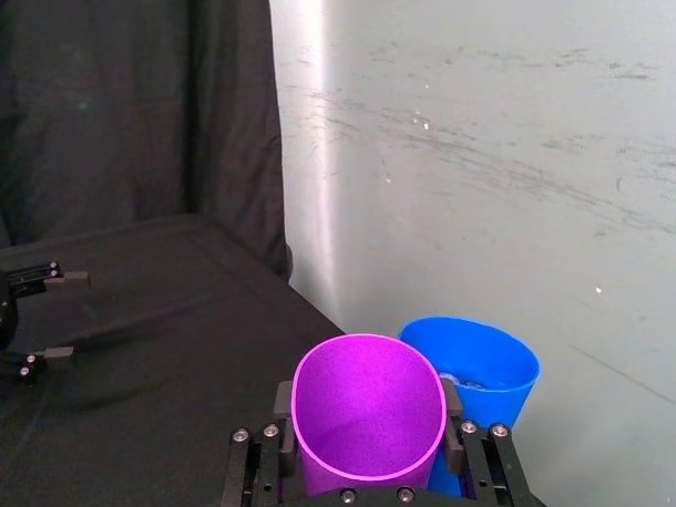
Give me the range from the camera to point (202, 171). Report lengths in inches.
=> 33.4 inches.
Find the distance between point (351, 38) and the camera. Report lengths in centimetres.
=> 79.8 centimetres.
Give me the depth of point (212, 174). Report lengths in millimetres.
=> 857 millimetres.
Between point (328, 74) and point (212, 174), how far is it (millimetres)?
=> 310 millimetres.
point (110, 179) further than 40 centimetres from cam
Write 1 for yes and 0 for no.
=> 1
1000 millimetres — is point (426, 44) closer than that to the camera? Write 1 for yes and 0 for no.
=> 1
